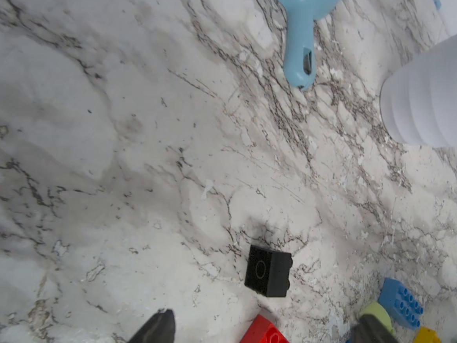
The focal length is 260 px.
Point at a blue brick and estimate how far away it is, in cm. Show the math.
Location: (397, 301)
Opposite edges: (383, 284), (419, 326)
Size in pixels = sqrt((419 - 383)^2 + (326 - 284)^2) = 55 px
Real size ≈ 6.7 cm
Depth = focal length * real size / size in pixels = 260 * 6.7 / 55 = 31.7 cm
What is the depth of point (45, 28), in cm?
15.6
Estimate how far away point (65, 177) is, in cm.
15.8
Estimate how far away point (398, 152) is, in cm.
37.7
